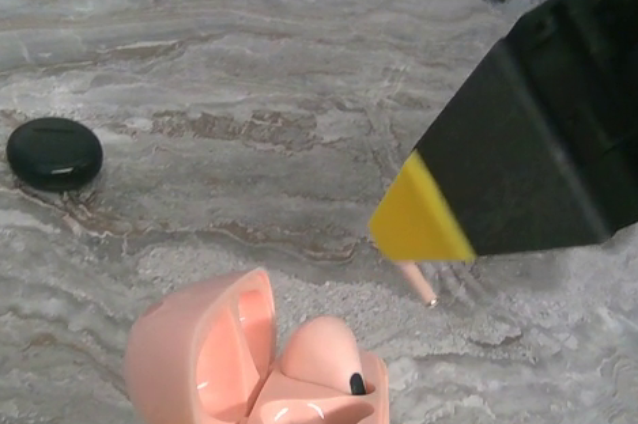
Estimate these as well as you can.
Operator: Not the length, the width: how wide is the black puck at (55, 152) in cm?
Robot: 4.9 centimetres
